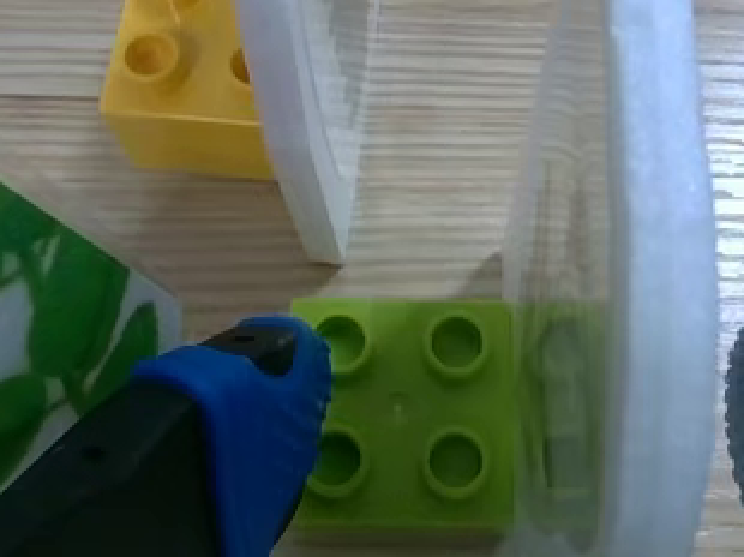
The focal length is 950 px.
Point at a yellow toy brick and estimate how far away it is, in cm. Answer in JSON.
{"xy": [171, 58], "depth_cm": 13.9}
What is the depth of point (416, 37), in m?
0.172
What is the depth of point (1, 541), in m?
0.077
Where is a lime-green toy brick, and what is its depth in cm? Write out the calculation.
Pixel: (402, 418)
Endpoints: (401, 301), (406, 531)
Apparent size = √((406 - 401)² + (531 - 301)²) = 230 px
True size ≈ 3.3 cm
Depth = focal length × true size / apparent size = 950 × 3.3 / 230 = 13.6 cm
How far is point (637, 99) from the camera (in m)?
0.072
